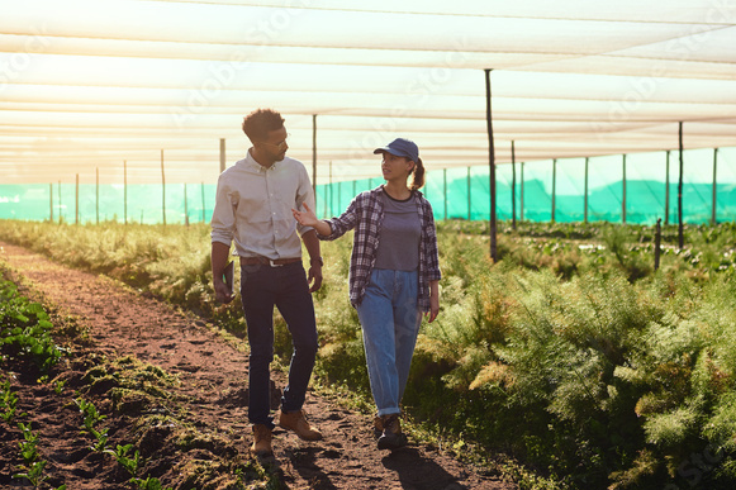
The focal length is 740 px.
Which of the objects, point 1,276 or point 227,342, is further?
point 1,276

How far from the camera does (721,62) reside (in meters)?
10.8

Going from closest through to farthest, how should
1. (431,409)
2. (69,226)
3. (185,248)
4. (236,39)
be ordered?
1. (431,409)
2. (236,39)
3. (185,248)
4. (69,226)

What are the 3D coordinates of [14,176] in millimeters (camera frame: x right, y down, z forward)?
(-17706, -3419, 36554)

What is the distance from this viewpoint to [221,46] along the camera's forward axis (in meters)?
9.12

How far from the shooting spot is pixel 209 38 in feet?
28.6

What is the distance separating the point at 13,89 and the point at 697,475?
1116cm

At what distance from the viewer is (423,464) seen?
16.1 feet

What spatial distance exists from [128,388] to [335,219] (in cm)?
263

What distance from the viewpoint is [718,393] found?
449 centimetres

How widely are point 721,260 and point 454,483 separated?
9.43 meters

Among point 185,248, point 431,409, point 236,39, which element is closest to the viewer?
point 431,409

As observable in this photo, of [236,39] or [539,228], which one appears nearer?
[236,39]

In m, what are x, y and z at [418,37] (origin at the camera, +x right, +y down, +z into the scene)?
(0.57, -2.41, 9.02)

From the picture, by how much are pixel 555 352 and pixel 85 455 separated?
135 inches

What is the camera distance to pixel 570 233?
91.8 ft

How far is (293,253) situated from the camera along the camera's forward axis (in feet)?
15.2

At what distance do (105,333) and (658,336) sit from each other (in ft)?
22.2

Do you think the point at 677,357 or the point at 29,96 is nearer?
the point at 677,357

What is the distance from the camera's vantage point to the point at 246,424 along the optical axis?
5.55 meters

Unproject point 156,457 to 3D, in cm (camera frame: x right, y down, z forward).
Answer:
(-140, 141, 474)

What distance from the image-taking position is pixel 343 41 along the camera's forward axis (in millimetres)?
8991

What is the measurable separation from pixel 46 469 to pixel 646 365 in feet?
13.0
